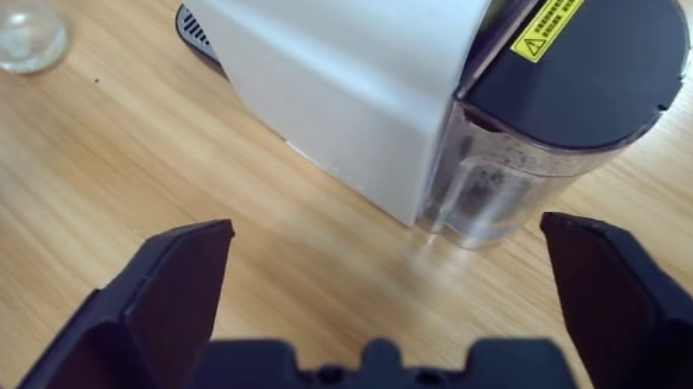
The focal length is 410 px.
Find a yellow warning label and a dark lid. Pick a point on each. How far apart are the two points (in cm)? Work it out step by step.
Yellow warning label: at (537, 38), depth: about 16.8 cm
Dark lid: at (608, 45), depth: about 16.7 cm
Offset in the image plane: about 2.9 cm
Depth offset = 16.8 - 16.7 = 0.1 cm
Total distance = sqrt(offset in the image plane^2 + depth offset^2) = sqrt(2.9^2 + 0.1^2) = 2.9 cm
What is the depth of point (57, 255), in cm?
31.4
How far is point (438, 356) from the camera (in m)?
0.298
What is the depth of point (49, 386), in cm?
6.1
